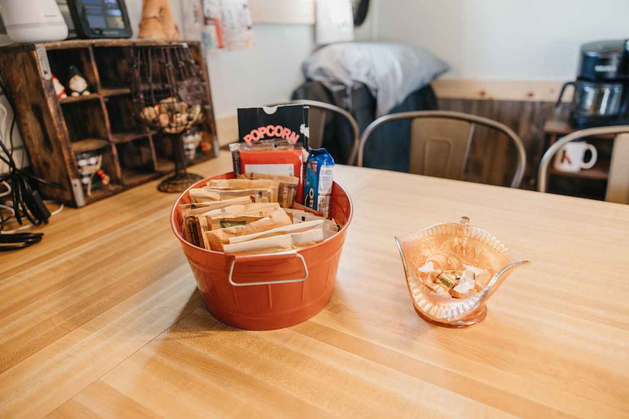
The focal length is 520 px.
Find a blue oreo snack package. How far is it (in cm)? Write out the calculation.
Location: (319, 181)
Edge pixels: (318, 210), (319, 148)
Size in pixels = √((319 − 318)² + (210 − 148)²) = 62 px
Physical size ≈ 9.7 cm
Distance = focal length × physical size ÷ size in pixels = 520 × 9.7 ÷ 62 = 81.4 cm
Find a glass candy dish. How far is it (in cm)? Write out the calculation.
Location: (454, 257)
Edge pixels: (406, 280), (528, 261)
Size in pixels = √((528 − 406)² + (280 − 261)²) = 123 px
Physical size ≈ 18.4 cm
Distance = focal length × physical size ÷ size in pixels = 520 × 18.4 ÷ 123 = 77.8 cm
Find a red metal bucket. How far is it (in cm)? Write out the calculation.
Location: (267, 273)
Edge pixels: (197, 280), (338, 267)
Size in pixels = √((338 − 197)² + (280 − 267)²) = 142 px
Physical size ≈ 19.0 cm
Distance = focal length × physical size ÷ size in pixels = 520 × 19.0 ÷ 142 = 69.6 cm
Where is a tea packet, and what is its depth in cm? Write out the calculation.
Location: (276, 243)
Edge pixels: (224, 251), (323, 236)
Size in pixels = √((323 − 224)² + (251 − 236)²) = 100 px
Physical size ≈ 12.8 cm
Distance = focal length × physical size ÷ size in pixels = 520 × 12.8 ÷ 100 = 66.6 cm
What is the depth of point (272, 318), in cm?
72.0
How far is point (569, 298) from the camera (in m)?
0.78
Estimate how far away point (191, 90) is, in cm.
127.0
